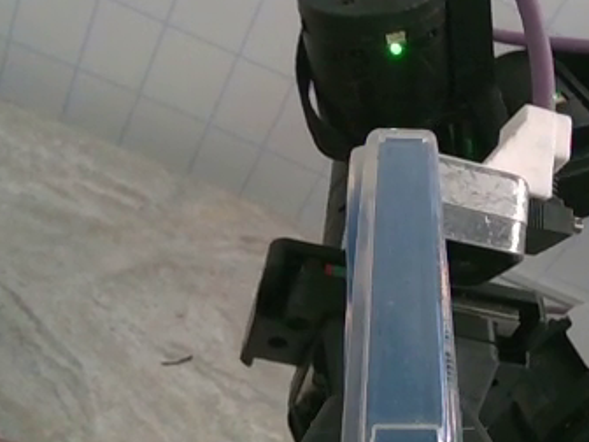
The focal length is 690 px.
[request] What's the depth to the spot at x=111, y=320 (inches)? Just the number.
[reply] 21.1
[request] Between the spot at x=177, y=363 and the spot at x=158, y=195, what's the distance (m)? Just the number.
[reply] 0.201
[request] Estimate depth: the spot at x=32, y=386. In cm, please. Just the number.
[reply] 46.9
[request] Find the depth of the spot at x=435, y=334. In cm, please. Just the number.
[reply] 7.5
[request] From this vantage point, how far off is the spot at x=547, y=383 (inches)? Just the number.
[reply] 18.9
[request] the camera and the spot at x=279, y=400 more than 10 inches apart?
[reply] Yes
